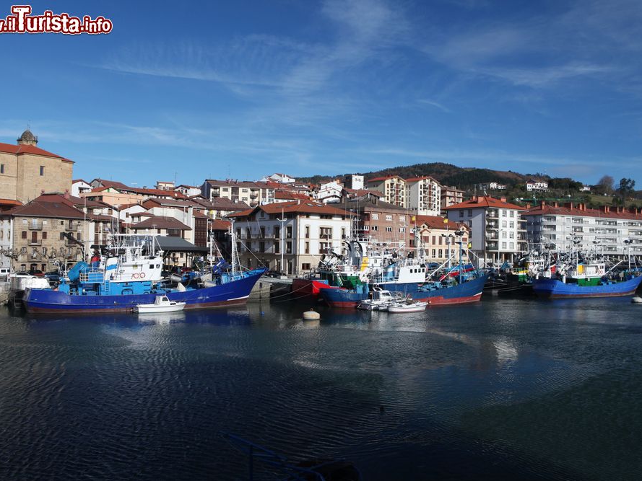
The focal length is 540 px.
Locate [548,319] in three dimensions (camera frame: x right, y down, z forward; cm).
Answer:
(1596, 552, 3769)

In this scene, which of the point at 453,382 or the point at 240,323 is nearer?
the point at 453,382

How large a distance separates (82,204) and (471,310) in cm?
4353

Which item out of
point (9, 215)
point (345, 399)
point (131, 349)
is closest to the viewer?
point (345, 399)

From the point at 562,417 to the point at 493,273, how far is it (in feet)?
153

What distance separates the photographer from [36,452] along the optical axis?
45.6 feet

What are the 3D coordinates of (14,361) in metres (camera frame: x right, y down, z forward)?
(-12.85, 5.09, 22.72)

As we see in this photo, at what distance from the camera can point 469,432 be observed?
15.3 metres

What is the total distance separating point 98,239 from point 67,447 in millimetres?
45781

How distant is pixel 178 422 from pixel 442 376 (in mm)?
10192

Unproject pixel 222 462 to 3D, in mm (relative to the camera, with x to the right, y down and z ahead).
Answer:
(-2449, 5509, 13370)

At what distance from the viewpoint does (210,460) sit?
13489 millimetres

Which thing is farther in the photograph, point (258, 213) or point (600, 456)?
point (258, 213)

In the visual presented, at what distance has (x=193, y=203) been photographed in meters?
76.4

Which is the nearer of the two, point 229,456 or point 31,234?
point 229,456

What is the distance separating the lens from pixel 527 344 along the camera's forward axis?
91.3ft

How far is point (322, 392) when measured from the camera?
61.4 ft

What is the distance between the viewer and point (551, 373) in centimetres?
2184

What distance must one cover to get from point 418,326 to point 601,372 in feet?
40.1

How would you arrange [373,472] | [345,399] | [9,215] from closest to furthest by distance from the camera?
[373,472] < [345,399] < [9,215]

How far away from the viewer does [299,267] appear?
2301 inches

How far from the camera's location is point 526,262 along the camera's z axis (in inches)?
2706

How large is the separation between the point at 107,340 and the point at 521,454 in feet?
69.5
